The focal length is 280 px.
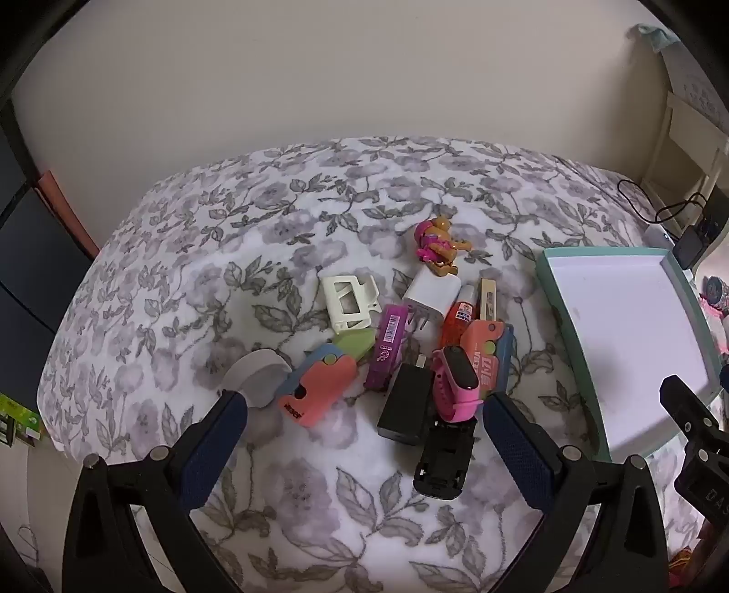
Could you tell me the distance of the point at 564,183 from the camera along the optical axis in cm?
35.2

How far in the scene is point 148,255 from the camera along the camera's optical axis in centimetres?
39.0

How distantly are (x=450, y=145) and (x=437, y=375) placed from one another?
43.9 centimetres

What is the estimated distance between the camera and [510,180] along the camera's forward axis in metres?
0.359

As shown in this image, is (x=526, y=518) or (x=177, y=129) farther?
(x=177, y=129)

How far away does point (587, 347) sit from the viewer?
21.2cm

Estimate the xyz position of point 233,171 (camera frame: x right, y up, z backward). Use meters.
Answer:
(-0.274, 0.301, -0.492)

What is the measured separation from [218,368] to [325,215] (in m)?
0.232

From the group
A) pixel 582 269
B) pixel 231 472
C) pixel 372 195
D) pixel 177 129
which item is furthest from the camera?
pixel 177 129

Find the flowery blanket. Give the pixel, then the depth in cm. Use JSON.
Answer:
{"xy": [292, 215], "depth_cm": 35.4}

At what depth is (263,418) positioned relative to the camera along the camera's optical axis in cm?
22.4

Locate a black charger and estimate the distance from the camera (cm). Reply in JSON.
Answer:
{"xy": [406, 404], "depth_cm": 18.2}

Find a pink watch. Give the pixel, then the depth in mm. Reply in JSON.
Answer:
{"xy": [456, 381], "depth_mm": 167}

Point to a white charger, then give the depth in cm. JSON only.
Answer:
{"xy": [433, 297], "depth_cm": 23.9}

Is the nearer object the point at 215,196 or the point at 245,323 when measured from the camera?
the point at 245,323

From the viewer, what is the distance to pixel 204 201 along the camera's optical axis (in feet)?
1.458

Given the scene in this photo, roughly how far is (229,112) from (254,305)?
1.695ft

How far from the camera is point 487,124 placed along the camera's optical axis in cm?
41.7

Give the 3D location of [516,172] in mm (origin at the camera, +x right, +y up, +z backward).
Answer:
(254, 235, -372)

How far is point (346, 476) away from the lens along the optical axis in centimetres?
19.2

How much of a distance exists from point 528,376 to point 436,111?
0.490 meters
